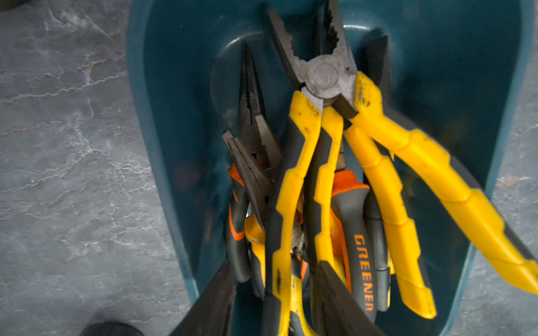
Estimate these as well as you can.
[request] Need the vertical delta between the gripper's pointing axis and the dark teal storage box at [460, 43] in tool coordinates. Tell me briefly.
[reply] Target offset 9.7 centimetres up.
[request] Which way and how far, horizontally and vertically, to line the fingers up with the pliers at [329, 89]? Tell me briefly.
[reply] I'd say 2.6 centimetres right and 7.8 centimetres up.
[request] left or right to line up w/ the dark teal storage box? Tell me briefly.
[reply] Right, I think.
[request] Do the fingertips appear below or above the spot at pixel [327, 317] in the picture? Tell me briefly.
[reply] In the picture, the fingertips are above the spot at pixel [327, 317].
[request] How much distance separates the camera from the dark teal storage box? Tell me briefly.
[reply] Its depth is about 9.7 centimetres.
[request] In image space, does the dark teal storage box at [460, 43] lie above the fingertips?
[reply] Yes.
